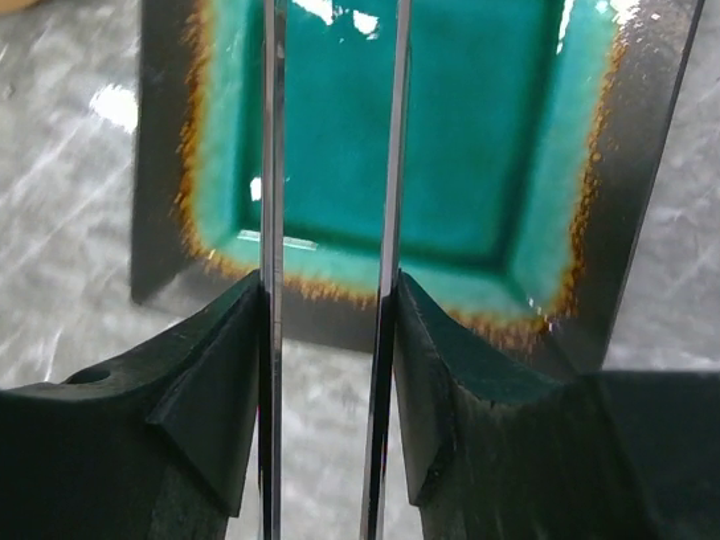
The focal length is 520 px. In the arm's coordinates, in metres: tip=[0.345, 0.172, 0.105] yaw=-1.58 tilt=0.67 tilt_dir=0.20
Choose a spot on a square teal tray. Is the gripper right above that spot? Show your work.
Square teal tray: at (556, 13)
Where the gripper would land: (367, 220)
Offset right in the picture ≈ 0.072 m
Offset up in the picture ≈ 0.084 m
Picture right, in the arm's axes = (cos(yaw), sin(yaw)) = (cos(-1.58), sin(-1.58)) = (-0.009, -1.000)
Picture up, in the arm's axes = (-sin(yaw), cos(yaw)) = (1.000, -0.009)
Move = offset right * picture right + offset up * picture up = 0.072 * (-0.009, -1.000) + 0.084 * (1.000, -0.009) = (0.083, -0.073) m
Goal = tip + move = (0.345, 0.172) + (0.083, -0.073) = (0.428, 0.099) m
Length of the move = sqrt(0.083^2 + (-0.073)^2) = 0.111 m
Lined up (within 0.02 m)? 0.111 >= 0.02, so no
